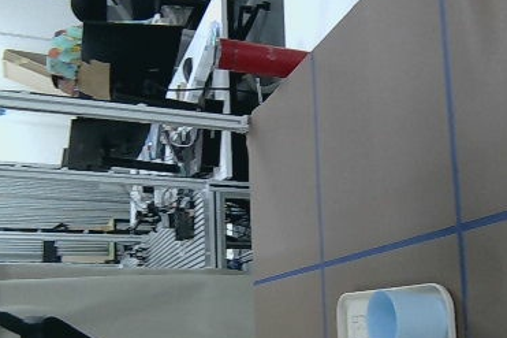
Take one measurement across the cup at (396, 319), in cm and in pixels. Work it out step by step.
Physical size ~ 9.5 cm
Edges: (368, 323), (447, 314)
Size in pixels = sqrt((447 - 368)**2 + (323 - 314)**2) = 80 px
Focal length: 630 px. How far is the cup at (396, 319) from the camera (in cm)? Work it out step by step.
Depth = focal length * physical size / size in pixels = 630 * 9.5 / 80 = 74.8 cm
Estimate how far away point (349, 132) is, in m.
1.02
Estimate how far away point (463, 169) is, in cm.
74.2
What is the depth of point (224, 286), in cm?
202.3
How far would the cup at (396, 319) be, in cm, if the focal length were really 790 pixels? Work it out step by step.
Depth = focal length * physical size / size in pixels = 790 * 9.5 / 80 = 93.8 cm
